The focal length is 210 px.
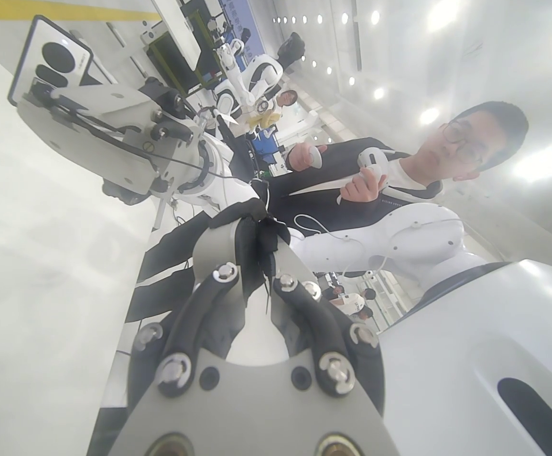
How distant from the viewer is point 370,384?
0.065 metres

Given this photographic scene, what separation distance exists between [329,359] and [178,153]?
0.543 feet

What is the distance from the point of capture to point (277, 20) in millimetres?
5477

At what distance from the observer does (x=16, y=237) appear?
0.273m

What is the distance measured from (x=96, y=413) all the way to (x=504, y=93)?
4782 mm

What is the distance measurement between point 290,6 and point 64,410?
772.3 cm

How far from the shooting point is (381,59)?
4555 mm

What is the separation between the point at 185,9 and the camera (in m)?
2.311

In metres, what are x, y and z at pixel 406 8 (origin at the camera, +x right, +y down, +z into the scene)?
(2.137, -3.622, 3.642)

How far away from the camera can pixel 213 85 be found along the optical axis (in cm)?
305.1

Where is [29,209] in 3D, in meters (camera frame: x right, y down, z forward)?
(-0.379, -0.029, 0.298)

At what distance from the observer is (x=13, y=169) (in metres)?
0.297

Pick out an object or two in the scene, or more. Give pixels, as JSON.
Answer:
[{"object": "zip tie", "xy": [267, 295]}]

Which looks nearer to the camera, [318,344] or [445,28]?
[318,344]

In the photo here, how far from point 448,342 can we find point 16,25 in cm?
214.2

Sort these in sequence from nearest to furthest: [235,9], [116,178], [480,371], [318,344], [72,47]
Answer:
[318,344], [116,178], [72,47], [480,371], [235,9]

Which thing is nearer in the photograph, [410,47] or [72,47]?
[72,47]

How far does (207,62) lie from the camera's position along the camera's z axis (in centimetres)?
267.0
